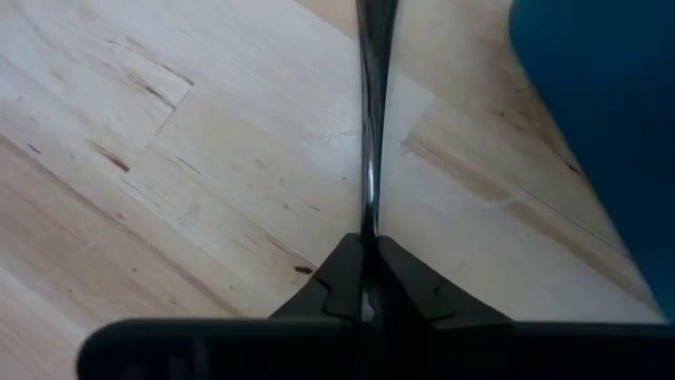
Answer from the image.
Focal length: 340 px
How far away does the thin dark handle near (x=368, y=126) sit from the point where this was shot? Give it in m.
0.116 metres

What's the z-distance of the surface at (x=194, y=246) from the camera? Give it in m.
0.115 metres

The thin dark handle near (x=368, y=126) from the surface at (x=184, y=108), distance? Give it in m.
0.064 metres

the depth at the surface at (x=601, y=53)? Give it in m.
0.084 metres

